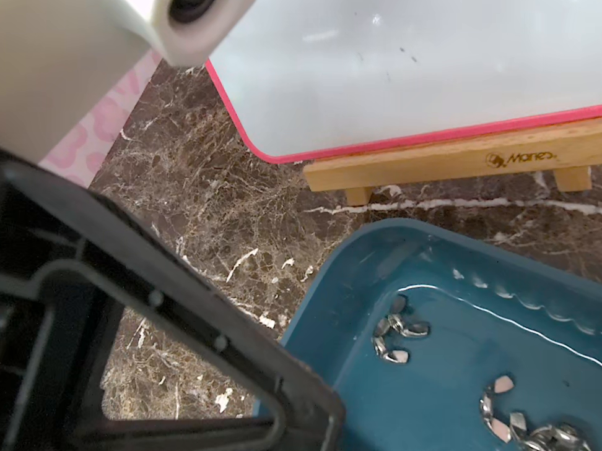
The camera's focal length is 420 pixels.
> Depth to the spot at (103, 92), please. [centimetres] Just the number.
11.1
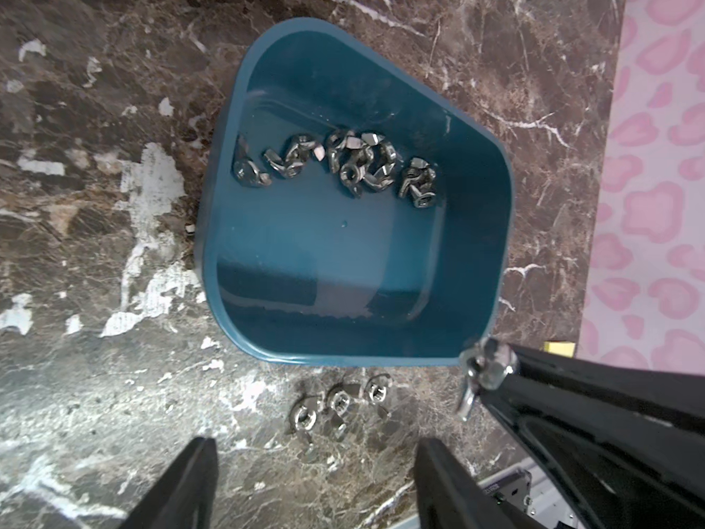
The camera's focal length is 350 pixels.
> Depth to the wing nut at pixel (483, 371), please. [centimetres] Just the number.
12.6
